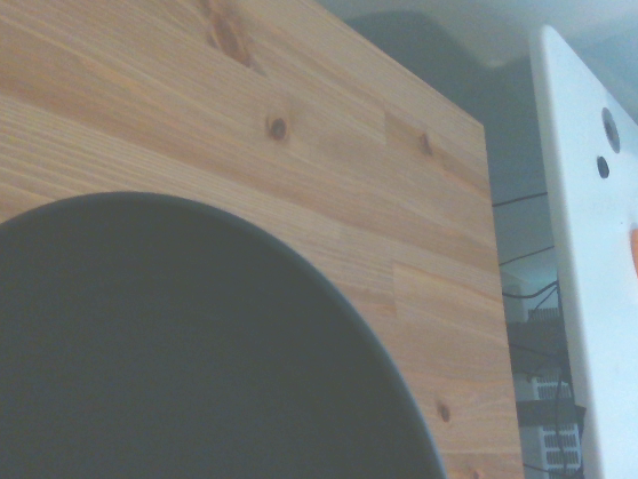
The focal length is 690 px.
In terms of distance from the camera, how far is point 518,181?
1437 mm

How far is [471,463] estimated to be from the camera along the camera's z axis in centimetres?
53.0

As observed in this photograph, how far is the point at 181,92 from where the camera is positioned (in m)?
0.382

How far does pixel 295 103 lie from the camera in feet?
1.519

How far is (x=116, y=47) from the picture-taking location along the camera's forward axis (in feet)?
1.161

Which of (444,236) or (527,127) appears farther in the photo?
(527,127)

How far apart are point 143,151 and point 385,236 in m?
0.217

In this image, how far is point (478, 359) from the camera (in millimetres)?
580

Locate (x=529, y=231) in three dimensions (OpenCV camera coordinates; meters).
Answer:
(0.464, -0.017, 1.540)

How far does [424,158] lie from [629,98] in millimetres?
729

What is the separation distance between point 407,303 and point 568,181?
382mm

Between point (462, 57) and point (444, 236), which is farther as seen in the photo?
point (462, 57)

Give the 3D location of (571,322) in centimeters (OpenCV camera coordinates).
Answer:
(26.3, 8.8, 73.0)

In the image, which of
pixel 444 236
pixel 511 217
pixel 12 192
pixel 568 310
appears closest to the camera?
pixel 12 192

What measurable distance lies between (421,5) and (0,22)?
72.1cm

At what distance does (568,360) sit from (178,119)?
0.529 m

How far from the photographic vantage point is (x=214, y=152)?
391mm

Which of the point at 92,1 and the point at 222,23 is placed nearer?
the point at 92,1

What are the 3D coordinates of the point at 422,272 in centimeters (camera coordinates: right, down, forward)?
(8.1, 2.6, 54.1)

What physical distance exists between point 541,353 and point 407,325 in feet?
1.389

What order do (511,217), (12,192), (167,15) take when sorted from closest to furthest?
(12,192) < (167,15) < (511,217)

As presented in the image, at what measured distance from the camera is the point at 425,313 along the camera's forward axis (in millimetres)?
531

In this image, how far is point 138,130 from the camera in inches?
13.87
